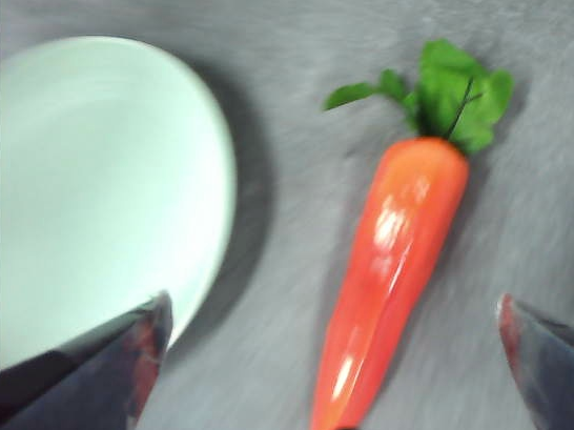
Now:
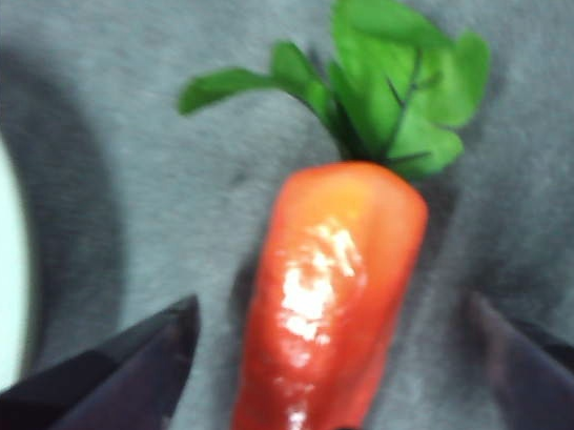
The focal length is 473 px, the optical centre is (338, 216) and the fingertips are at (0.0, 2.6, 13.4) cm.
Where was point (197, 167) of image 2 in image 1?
[323, 144]
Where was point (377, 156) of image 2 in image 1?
[443, 136]
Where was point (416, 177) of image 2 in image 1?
[464, 152]
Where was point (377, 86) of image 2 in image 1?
[445, 97]
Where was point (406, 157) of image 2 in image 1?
[459, 140]
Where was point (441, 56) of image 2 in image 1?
[483, 82]
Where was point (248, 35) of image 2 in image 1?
[364, 64]
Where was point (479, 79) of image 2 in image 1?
[505, 97]
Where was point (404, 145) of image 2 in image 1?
[458, 133]
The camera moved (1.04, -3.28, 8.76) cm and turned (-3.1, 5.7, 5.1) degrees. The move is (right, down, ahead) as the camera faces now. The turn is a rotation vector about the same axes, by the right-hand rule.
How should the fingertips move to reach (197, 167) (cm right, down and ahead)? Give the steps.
Match in image 1: (323, 144)
Lens distortion: small
Corrected for the turn = (323, 144) rotated by (3.1, -5.7, -5.1) degrees = (268, 121)
Disparity in x = 268 - 197 = 71 px
Pixels from centre = 268 - 338 = -70 px
Depth = (focal length * move right - pixels from centre * move ahead) / disparity = (473 * 1.04 - (-70) * 8.76) / 71 = (491.92 - (-613.2)) / 71 = 1105.12 / 71 = 15.6 cm
Right of the camera = (x - centre x) * depth / focal length = (197 - 338) * 15.6 / 473 = -4.7 cm
Down from the camera = (y - centre y) * depth / focal length = (167 - 216) * 15.6 / 473 = -1.6 cm
From the fingertips = (right, down, depth) - fingertips = (-4.7, -1.6, 15.6) - (0.0, 2.6, 13.4) = (-4.7, -4.2, 2.2) cm
Would the fingertips close on that exact spot? no
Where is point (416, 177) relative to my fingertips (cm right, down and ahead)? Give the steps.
Match in image 1: (464, 152)
Lens distortion: small
Corrected for the turn = (464, 152) rotated by (3.1, -5.7, -5.1) degrees = (409, 119)
Disparity in y = 119 - 177 = -58 px
Pixels from centre = 119 - 216 = -97 px
Depth = (focal length * move down - pixels from centre * move ahead) / disparity = (473 * (-3.28) - (-97) * 8.76) / (-58) = (-1551.44 - (-849.72)) / (-58) = -701.72 / (-58) = 12.1 cm
Right of the camera = (x - centre x) * depth / focal length = (416 - 338) * 12.1 / 473 = 2.0 cm
Down from the camera = (y - centre y) * depth / focal length = (177 - 216) * 12.1 / 473 = -1.0 cm
From the fingertips = (right, down, depth) - fingertips = (2.0, -1.0, 12.1) - (0.0, 2.6, 13.4) = (2.0, -3.6, -1.3) cm
Would the fingertips close on that exact spot? no
